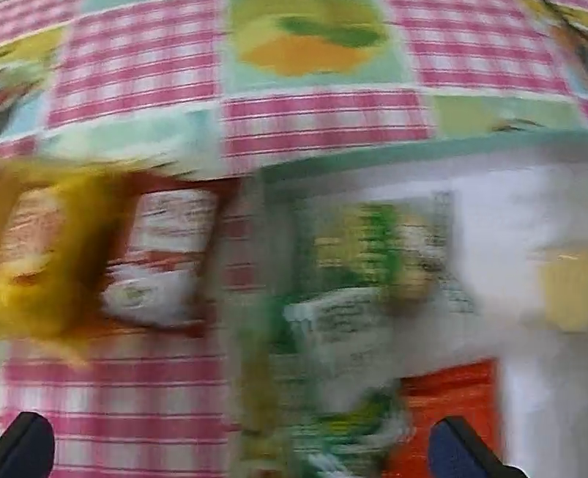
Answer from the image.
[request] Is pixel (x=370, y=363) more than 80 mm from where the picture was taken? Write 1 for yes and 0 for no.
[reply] 1
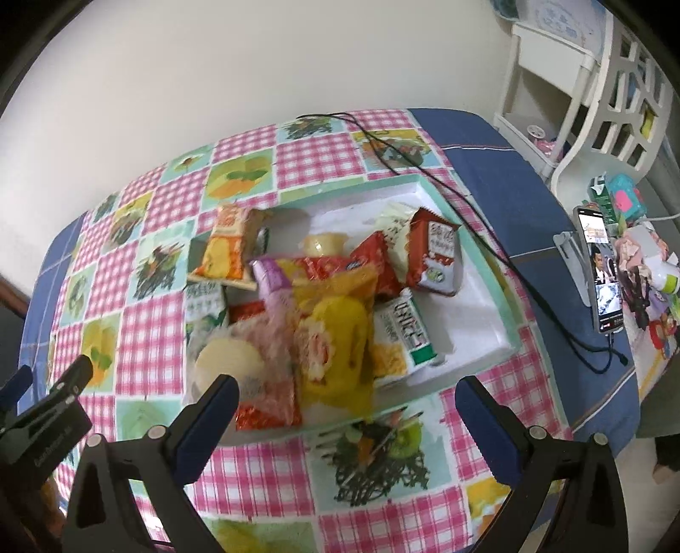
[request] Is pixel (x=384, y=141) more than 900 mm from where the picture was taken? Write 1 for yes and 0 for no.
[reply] 0
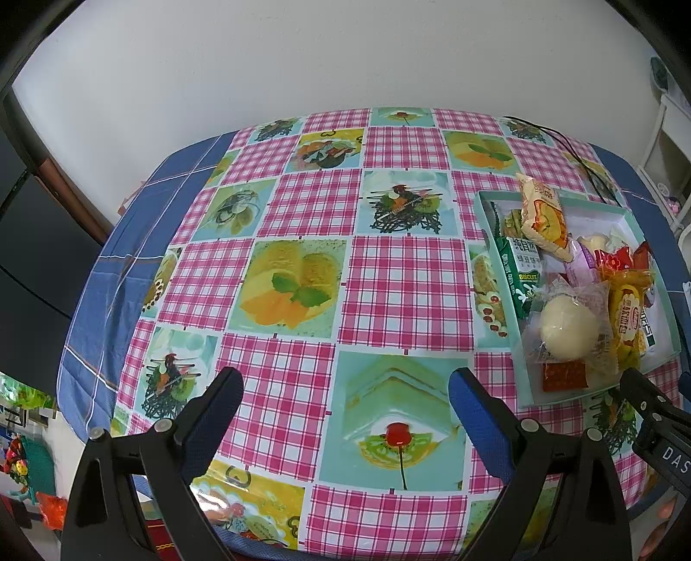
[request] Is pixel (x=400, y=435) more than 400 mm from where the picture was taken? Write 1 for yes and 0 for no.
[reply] 0
